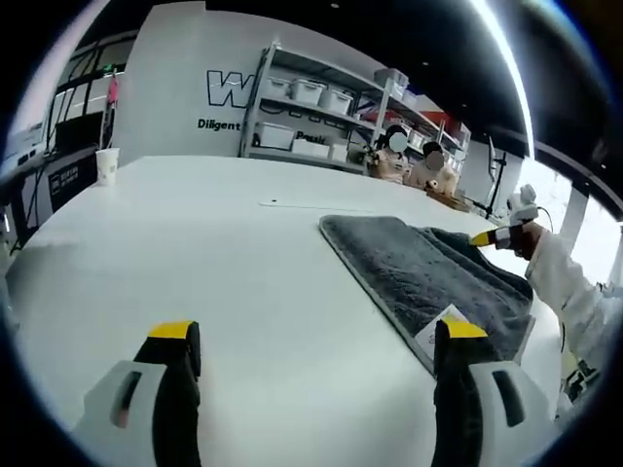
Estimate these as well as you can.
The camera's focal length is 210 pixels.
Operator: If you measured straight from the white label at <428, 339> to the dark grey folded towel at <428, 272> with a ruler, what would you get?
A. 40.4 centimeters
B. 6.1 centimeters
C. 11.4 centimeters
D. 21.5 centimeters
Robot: C. 11.4 centimeters
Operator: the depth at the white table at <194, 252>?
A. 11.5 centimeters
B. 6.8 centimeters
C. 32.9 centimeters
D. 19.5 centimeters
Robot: D. 19.5 centimeters
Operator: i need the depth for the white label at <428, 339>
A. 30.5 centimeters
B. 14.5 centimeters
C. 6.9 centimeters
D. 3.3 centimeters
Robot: B. 14.5 centimeters
